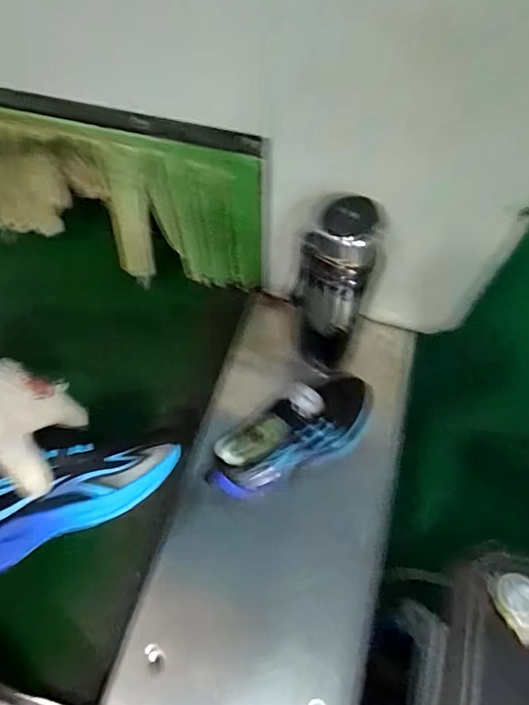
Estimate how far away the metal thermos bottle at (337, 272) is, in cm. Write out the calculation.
Opposite edges: (352, 194), (317, 369)
True size ~ 20.2 cm
Size in pixels = sqrt((352 - 317)**2 + (369 - 194)**2) = 178 px
Focal length ~ 450 px
Distance = focal length * true size / size in pixels = 450 * 20.2 / 178 = 51.1 cm
